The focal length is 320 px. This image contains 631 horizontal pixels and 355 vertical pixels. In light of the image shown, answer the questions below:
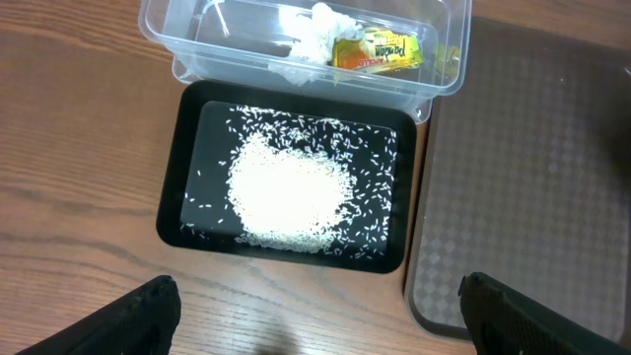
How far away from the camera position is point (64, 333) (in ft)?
0.202

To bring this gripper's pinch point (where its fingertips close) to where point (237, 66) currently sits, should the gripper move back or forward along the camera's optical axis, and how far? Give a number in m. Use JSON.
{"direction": "forward", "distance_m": 0.235}

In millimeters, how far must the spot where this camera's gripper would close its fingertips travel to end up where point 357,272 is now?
305

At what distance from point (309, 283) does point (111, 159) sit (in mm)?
281

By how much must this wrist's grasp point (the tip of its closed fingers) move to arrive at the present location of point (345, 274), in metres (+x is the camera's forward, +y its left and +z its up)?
(0.289, -0.034, -0.082)

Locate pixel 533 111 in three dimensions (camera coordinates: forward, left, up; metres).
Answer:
(0.424, -0.289, 0.088)

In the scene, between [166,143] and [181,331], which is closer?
[181,331]

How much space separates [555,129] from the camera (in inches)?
16.63

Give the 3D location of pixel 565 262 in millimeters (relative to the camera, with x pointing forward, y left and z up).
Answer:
(398, -312, -107)

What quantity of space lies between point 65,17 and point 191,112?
0.716 feet

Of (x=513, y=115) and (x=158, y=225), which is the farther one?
(x=513, y=115)

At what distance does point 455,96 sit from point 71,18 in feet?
1.666

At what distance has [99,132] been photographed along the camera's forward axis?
0.388 meters

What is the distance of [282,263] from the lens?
381 millimetres

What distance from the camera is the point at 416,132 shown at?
14.59 inches

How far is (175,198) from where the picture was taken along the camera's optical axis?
1.213ft

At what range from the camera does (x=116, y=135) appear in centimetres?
38.9

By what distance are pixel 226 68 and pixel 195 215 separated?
0.173 meters

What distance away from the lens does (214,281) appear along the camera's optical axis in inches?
14.69

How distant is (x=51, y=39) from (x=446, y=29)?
482 mm

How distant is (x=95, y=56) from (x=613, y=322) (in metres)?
0.727

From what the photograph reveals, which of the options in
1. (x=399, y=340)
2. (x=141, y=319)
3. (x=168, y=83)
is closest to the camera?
(x=141, y=319)

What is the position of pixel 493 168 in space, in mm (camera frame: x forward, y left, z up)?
(410, -226, 13)

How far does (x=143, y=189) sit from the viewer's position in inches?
15.04

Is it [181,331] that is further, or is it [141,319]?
[181,331]

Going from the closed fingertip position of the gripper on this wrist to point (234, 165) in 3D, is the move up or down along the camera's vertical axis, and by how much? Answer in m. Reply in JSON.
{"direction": "up", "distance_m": 0.049}

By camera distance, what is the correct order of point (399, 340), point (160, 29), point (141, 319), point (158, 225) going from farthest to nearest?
point (399, 340) > point (158, 225) > point (160, 29) > point (141, 319)
